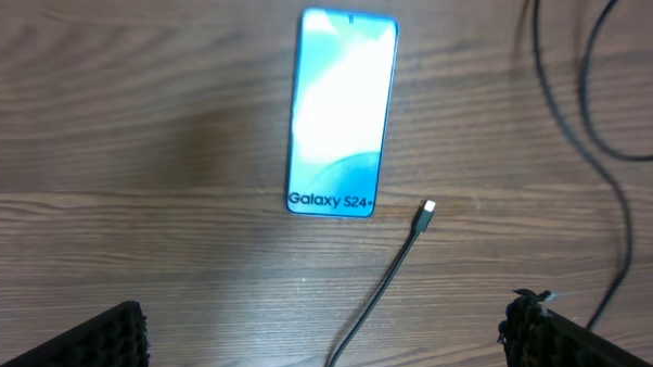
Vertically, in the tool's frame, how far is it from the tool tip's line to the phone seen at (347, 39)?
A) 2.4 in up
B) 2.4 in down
A) 2.4 in up
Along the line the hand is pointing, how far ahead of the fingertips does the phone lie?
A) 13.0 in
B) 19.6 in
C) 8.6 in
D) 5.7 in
C) 8.6 in
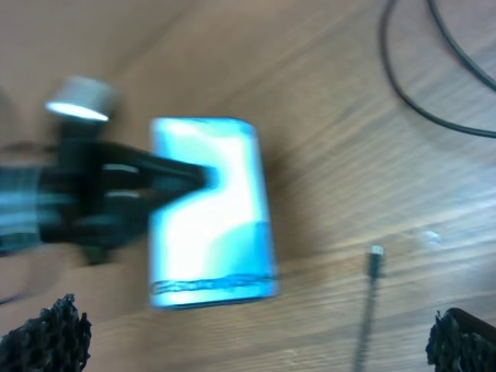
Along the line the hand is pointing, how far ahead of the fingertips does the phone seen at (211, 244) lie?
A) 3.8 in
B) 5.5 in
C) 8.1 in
B) 5.5 in
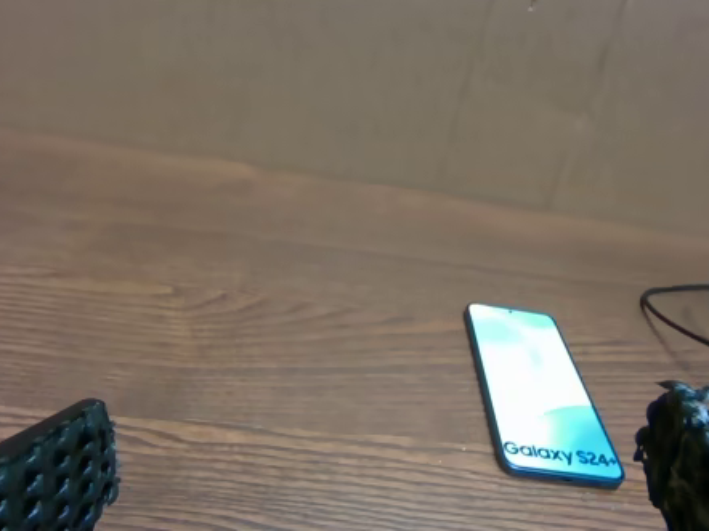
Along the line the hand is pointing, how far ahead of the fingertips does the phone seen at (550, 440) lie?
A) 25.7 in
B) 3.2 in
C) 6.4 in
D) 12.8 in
C) 6.4 in
